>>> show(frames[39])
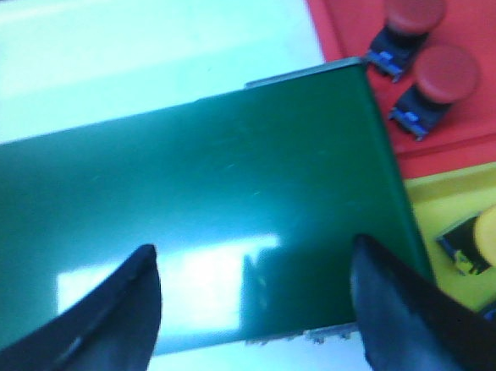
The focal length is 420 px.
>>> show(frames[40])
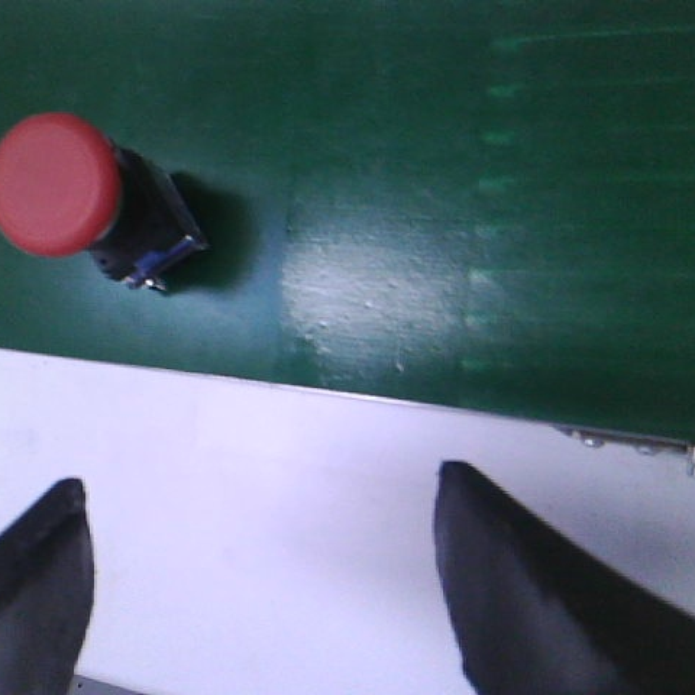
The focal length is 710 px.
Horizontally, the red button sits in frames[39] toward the right.
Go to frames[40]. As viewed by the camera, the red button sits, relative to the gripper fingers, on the left.
